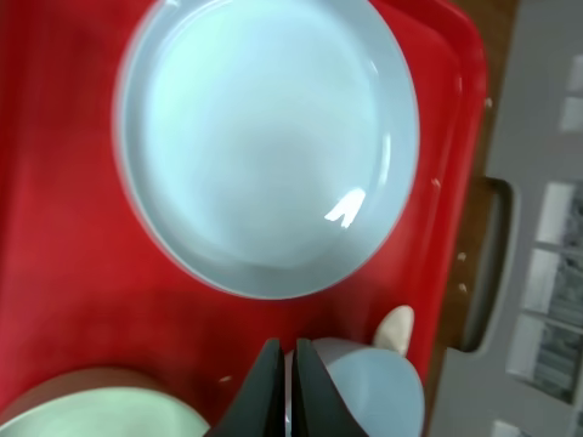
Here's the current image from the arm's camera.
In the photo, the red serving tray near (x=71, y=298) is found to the left of the gripper.
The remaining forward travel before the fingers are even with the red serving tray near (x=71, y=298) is 85 mm.
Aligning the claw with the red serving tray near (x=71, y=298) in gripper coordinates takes 109 mm left and 48 mm down.
